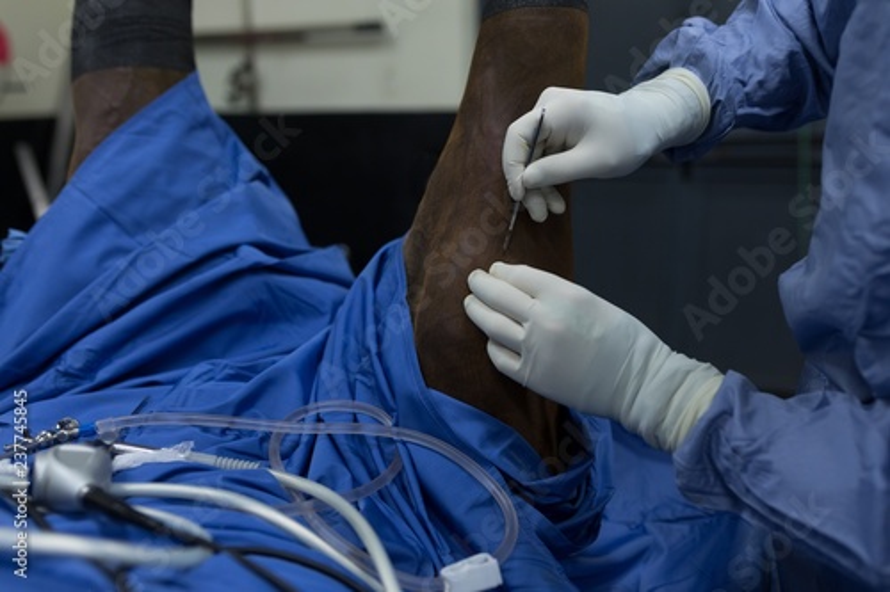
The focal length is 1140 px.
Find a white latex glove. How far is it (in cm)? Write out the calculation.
Position in the image: (588, 352)
Opposite edges: (470, 287), (700, 416)
Size in pixels = √((700 - 470)² + (416 - 287)²) = 264 px
Actual size ≈ 22.7 cm
Depth = focal length × actual size / size in pixels = 1140 × 22.7 / 264 = 98.0 cm
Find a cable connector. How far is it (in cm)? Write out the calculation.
Position in the image: (70, 475)
Opposite edges: (31, 491), (109, 459)
Size in pixels = √((109 - 31)² + (491 - 459)²) = 84 px
Actual size ≈ 6.3 cm
Depth = focal length × actual size / size in pixels = 1140 × 6.3 / 84 = 85.5 cm
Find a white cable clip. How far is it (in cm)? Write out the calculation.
Position in the image: (472, 575)
Opposite edges: (442, 578), (499, 569)
Size in pixels = √((499 - 442)² + (578 - 569)²) = 58 px
Actual size ≈ 4.4 cm
Depth = focal length × actual size / size in pixels = 1140 × 4.4 / 58 = 86.5 cm
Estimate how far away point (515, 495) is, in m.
0.986
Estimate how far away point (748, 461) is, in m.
0.867
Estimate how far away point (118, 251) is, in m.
1.198
